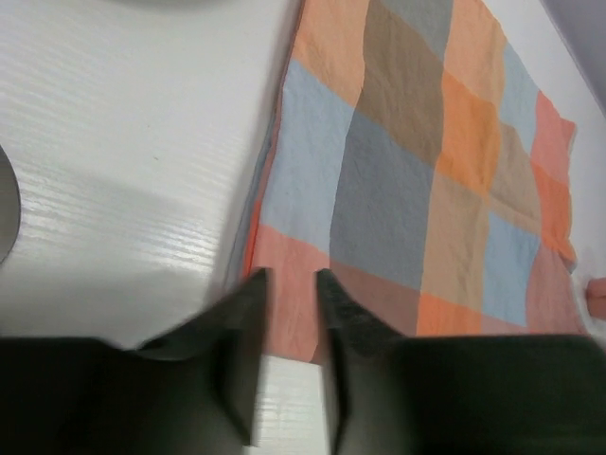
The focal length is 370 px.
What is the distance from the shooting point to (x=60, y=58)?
5.69 inches

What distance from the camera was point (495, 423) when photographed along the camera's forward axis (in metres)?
0.03

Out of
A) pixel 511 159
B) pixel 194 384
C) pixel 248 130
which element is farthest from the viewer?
pixel 511 159

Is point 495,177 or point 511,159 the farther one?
point 511,159

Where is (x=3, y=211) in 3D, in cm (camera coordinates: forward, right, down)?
(12.4, -10.2, -0.7)

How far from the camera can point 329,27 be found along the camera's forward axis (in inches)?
9.35

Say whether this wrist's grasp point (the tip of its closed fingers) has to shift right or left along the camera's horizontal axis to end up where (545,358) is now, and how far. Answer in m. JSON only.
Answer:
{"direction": "right", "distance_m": 0.027}

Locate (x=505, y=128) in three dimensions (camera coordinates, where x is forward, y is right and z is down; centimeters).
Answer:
(40.0, 21.7, -11.4)

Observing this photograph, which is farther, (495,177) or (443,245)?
(495,177)

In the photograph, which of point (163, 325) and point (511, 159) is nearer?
point (163, 325)

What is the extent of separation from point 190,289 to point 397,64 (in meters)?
0.23

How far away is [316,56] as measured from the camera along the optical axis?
228mm

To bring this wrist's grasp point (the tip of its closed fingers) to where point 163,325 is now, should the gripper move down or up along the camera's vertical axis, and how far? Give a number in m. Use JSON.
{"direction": "down", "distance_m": 0.025}

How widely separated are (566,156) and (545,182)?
0.10 m

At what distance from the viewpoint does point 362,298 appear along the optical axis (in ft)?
0.79

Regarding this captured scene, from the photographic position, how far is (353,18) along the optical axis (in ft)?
0.83

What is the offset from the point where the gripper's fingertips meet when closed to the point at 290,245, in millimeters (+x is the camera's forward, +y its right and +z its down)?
(53, -3, -10)

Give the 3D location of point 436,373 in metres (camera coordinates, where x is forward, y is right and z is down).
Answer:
(0.032, 0.011, 0.012)

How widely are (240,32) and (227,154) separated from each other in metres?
0.07

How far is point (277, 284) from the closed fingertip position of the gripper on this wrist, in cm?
4.8

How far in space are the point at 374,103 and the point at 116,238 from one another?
191 millimetres

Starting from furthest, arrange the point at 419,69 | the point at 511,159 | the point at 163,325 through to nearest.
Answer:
1. the point at 511,159
2. the point at 419,69
3. the point at 163,325

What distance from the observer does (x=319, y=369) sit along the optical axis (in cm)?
21.8

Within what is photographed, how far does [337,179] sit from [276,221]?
0.186ft

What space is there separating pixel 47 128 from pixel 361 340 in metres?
0.14

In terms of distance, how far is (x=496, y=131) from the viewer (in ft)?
1.26

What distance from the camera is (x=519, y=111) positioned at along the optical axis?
43.0 centimetres
